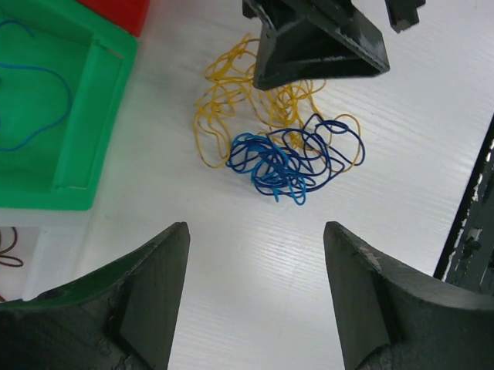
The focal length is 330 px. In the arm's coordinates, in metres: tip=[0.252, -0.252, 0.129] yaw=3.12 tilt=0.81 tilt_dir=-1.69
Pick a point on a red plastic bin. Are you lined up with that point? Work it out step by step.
Red plastic bin: pixel (126, 17)
Spot straight below the gripper: (241, 197)
Offset right in the image ≈ -0.074 m
Offset up in the image ≈ 0.119 m
Image right, in the arm's axes = (cos(yaw), sin(yaw)) = (cos(3.12), sin(3.12)) = (-1.000, 0.022)
Image up, in the arm's axes = (-sin(yaw), cos(yaw)) = (-0.022, -1.000)
Move = offset right * image right + offset up * image up = -0.074 * (-1.000, 0.022) + 0.119 * (-0.022, -1.000) = (0.071, -0.121) m
Goal = tip + move = (0.252, -0.252) + (0.071, -0.121) = (0.323, -0.373) m
Distance to move = sqrt(0.071^2 + (-0.121)^2) = 0.140 m
Lined up (within 0.02 m)? 0.140 >= 0.02, so no
